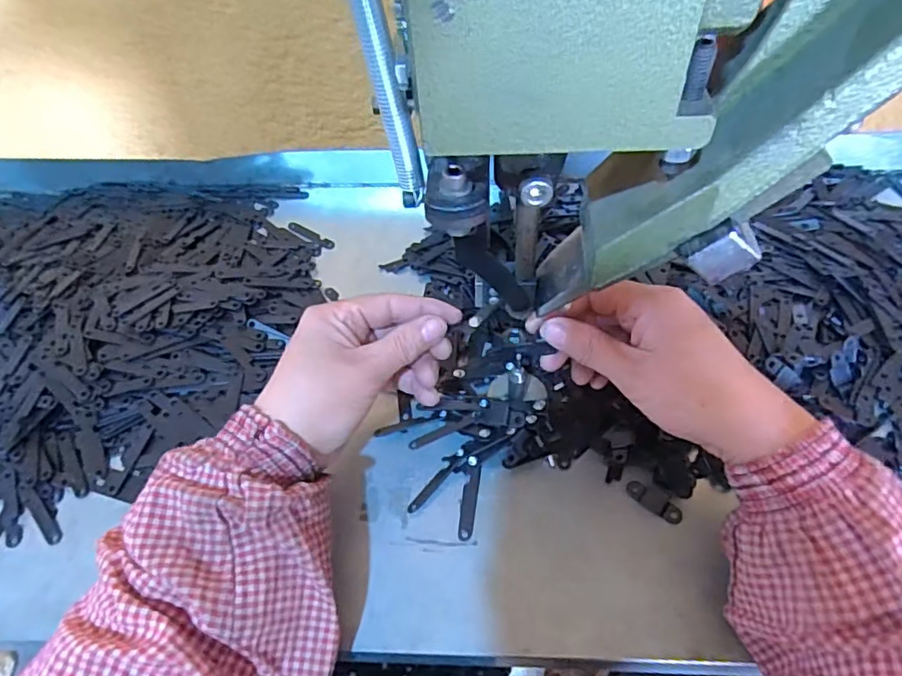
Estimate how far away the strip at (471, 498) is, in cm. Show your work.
Opposite edges: (475, 456), (463, 541)
True size ~ 5.3 cm
Size in pixels = sqrt((475 - 463)**2 + (541 - 456)**2) = 86 px
Focal length ~ 570 px
Depth = focal length * true size / size in pixels = 570 * 5.3 / 86 = 35.1 cm
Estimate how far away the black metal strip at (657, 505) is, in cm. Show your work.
Opposite edges: (626, 484), (682, 519)
True size ~ 4.0 cm
Size in pixels = sqrt((682 - 626)**2 + (519 - 484)**2) = 66 px
Depth = focal length * true size / size in pixels = 570 * 4.0 / 66 = 34.5 cm
